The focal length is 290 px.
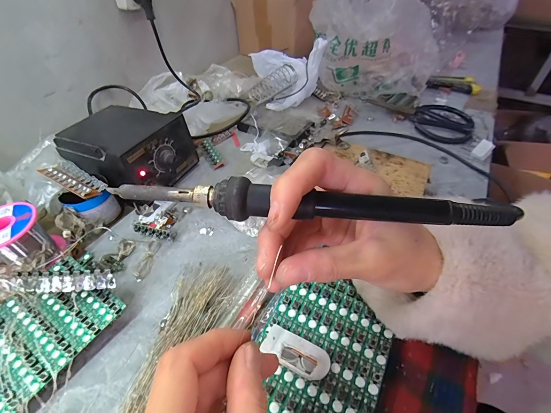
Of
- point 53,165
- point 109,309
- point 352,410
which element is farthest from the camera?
point 53,165

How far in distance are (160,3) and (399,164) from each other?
572mm

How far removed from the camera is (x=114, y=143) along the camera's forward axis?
0.339 metres

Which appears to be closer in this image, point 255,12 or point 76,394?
point 76,394

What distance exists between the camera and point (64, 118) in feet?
1.588

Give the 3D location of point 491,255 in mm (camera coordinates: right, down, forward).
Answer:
(119, 27, 158)

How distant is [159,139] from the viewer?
36.6 centimetres

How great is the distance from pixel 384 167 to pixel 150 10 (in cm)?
47.4

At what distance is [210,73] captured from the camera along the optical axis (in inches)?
27.28

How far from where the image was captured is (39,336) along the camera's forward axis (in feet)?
0.816

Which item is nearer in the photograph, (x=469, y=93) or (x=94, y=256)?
(x=94, y=256)

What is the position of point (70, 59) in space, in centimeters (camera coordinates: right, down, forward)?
(-33.3, -23.9, 46.3)

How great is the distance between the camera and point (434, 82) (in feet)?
2.013

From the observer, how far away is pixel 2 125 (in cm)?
42.0

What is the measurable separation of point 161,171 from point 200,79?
1.244 feet

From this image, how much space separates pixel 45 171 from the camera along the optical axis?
35.2cm

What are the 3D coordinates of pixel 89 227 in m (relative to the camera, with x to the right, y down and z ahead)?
(-0.223, 0.025, 0.343)

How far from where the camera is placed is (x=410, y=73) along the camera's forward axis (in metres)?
0.560

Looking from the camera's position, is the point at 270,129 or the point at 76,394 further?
the point at 270,129

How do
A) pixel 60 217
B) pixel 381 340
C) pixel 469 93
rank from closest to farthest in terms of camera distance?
pixel 381 340 < pixel 60 217 < pixel 469 93

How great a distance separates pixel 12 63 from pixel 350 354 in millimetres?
570

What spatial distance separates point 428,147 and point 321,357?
393 mm

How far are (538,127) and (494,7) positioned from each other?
84.0 centimetres
